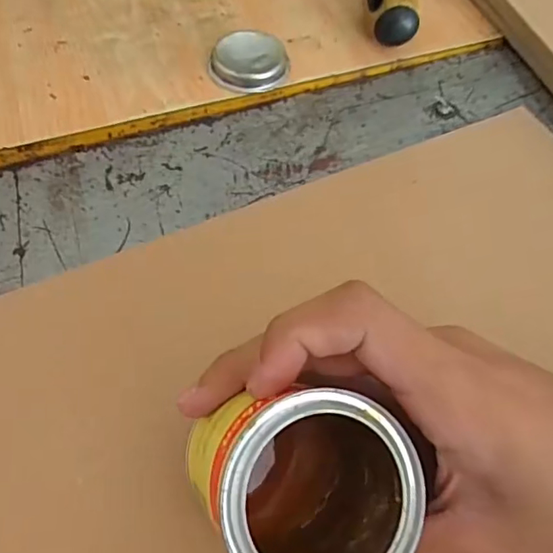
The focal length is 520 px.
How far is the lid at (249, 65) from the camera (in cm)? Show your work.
Endpoints: (208, 61), (289, 61)
Real size ~ 4.9 cm
Apparent size = 289 - 208 = 81 px
Depth = focal length * real size / apparent size = 520 * 4.9 / 81 = 31.5 cm
